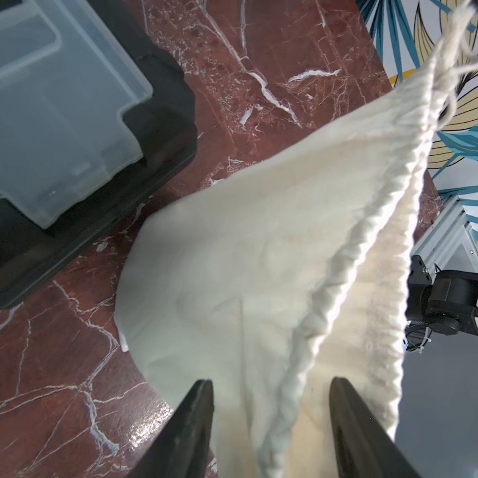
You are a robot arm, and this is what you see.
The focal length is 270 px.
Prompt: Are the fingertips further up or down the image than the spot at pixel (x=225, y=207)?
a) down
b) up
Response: a

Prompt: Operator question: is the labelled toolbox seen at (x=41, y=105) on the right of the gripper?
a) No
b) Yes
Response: a

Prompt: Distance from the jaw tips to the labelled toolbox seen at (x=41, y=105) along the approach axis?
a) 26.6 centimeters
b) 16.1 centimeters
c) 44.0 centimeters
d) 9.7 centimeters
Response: d

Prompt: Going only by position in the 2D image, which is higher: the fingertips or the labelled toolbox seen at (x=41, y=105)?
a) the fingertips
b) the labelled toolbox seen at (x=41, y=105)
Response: b

